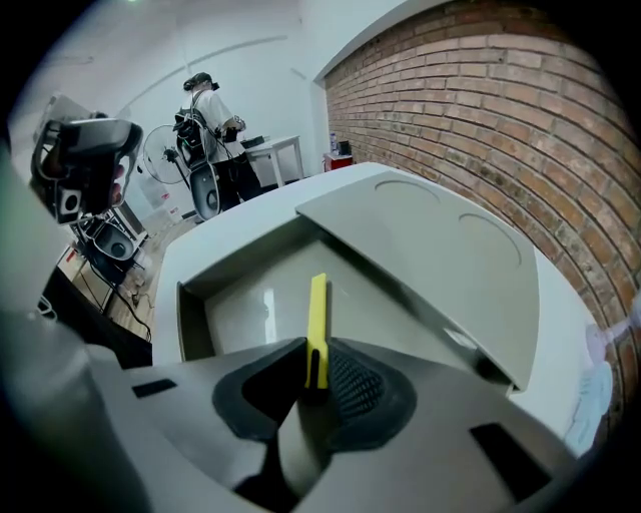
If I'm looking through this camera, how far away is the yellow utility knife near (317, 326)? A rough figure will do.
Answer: About 12 centimeters.
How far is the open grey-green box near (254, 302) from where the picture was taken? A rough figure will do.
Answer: About 13 centimeters.
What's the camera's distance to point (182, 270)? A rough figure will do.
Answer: About 18 centimeters.
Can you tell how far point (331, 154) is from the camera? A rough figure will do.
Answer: About 134 centimeters.
